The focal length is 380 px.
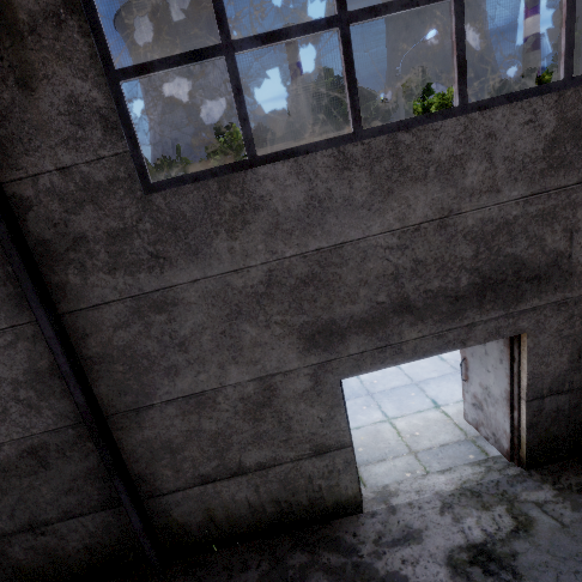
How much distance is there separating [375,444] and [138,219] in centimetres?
547

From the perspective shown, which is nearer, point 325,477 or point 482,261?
point 482,261

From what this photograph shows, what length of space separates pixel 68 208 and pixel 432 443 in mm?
6429

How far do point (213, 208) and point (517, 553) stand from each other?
525 cm

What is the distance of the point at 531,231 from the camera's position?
15.3ft

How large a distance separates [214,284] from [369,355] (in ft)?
6.72

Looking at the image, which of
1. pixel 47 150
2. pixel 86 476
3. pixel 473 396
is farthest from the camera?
pixel 473 396

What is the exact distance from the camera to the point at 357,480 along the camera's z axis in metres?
5.16

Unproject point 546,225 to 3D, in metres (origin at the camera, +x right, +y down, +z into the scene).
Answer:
(2.85, -0.70, 4.67)

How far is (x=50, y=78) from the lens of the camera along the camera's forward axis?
3.47 meters

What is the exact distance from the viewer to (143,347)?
420cm

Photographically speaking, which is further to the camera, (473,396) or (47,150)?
(473,396)

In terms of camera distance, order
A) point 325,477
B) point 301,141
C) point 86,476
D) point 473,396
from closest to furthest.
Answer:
point 86,476 < point 325,477 < point 473,396 < point 301,141

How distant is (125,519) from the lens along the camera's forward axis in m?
4.70

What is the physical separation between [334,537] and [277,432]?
1.75 meters

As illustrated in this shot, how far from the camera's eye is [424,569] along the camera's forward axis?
4.42m

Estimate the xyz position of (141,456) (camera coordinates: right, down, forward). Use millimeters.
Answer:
(-1888, 2101, 4522)

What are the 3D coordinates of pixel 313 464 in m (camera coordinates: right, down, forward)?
(0.29, 2.33, 4.97)

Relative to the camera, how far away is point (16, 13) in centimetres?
332

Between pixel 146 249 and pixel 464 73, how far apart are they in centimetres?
363

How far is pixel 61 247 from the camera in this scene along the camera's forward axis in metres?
3.80

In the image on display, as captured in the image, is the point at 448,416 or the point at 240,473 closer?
the point at 240,473

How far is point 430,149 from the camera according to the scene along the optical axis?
4.23 meters
